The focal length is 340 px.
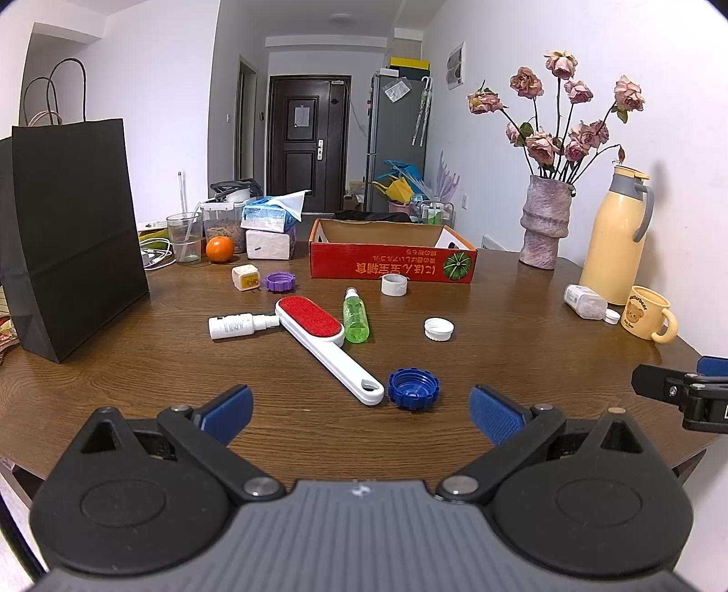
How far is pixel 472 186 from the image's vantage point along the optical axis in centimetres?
199.5

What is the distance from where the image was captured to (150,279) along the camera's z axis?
0.609 metres

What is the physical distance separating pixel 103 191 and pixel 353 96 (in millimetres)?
4781

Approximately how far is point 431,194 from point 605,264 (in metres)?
2.016

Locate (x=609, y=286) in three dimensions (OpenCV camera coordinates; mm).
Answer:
(560, -40, 628)

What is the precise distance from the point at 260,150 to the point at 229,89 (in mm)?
1528

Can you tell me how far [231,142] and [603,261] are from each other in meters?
3.579

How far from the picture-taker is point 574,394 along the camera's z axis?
361 millimetres

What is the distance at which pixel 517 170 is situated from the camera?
141.5 centimetres

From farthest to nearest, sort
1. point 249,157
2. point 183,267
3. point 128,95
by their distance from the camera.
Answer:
1. point 249,157
2. point 128,95
3. point 183,267

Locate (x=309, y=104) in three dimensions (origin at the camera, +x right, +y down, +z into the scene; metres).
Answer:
(-0.767, -2.866, 4.285)

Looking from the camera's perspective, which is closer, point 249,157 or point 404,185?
point 404,185

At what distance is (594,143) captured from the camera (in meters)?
0.623

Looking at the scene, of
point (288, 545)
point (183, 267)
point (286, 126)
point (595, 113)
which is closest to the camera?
point (288, 545)

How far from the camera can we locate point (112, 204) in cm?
42.8

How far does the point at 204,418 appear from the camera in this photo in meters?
0.098

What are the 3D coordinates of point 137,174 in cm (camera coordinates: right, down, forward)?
(-209.0, -119.9, 248.5)

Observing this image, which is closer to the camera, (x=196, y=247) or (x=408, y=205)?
(x=196, y=247)

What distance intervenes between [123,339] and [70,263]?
14.1 cm

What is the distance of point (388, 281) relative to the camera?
0.593m

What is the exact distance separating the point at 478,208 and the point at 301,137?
3549 millimetres

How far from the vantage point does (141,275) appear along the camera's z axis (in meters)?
0.529
